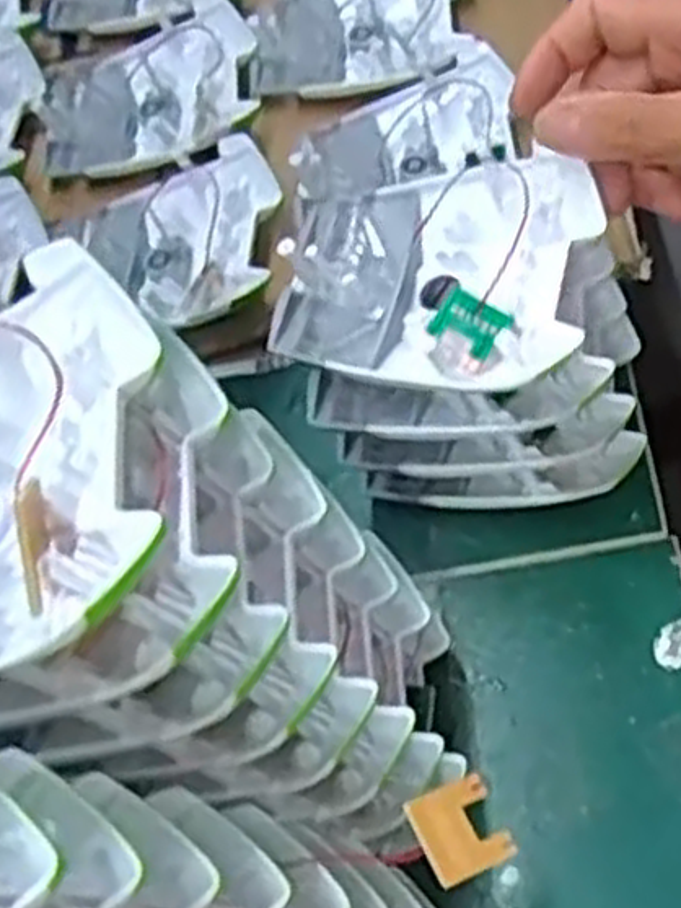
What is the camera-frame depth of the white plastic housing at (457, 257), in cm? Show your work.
Edge pixels: (293, 236), (601, 236)
Real span across the line of sight: about 10.7 cm
Apparent span = 601 - 293 = 308 px
Focal length: about 1160 px
Distance = focal length * real span / apparent span = 1160 * 10.7 / 308 = 40.3 cm
